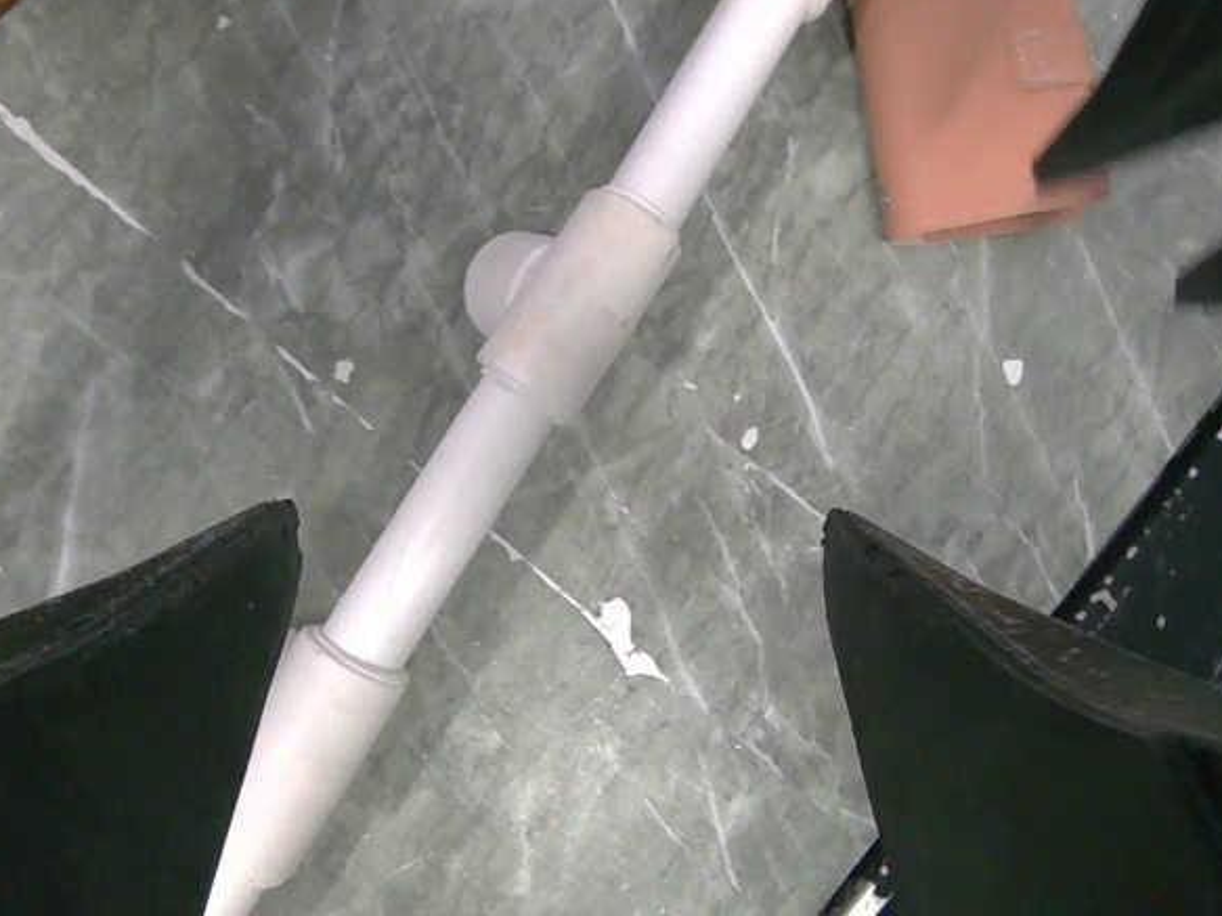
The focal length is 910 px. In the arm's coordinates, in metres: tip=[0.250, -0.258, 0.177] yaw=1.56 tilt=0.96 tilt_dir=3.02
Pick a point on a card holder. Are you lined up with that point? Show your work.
Card holder: pixel (967, 89)
Going straight down, the gripper lands at: (514, 505)
Gap right in the picture ≈ 0.152 m
Gap up in the picture ≈ 0.142 m
Picture right, in the arm's axes = (cos(yaw), sin(yaw)) = (cos(1.56), sin(1.56)) = (0.011, 1.000)
Picture up, in the arm's axes = (-sin(yaw), cos(yaw)) = (-1.000, 0.011)
Move = gap right × picture right + gap up × picture up = 0.152 × (0.011, 1.000) + 0.142 × (-1.000, 0.011) = (-0.140, 0.154) m
Goal = tip + move = (0.250, -0.258) + (-0.140, 0.154) = (0.110, -0.104) m
Distance to move = √((-0.140)² + 0.154²) = 0.208 m
Lined up (within 0.02 m)? 0.208 ≥ 0.02, so no
